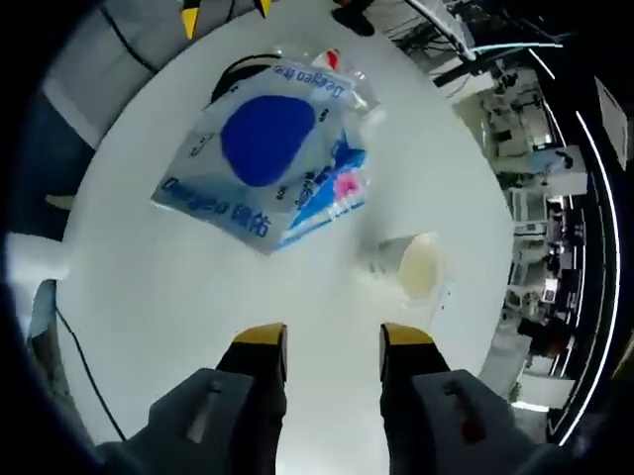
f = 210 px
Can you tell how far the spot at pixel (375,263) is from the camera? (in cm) 21.9 cm
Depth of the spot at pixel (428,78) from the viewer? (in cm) 39.3 cm
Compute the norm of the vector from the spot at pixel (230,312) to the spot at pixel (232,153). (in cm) 14.9 cm
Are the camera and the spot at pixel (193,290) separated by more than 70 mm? yes
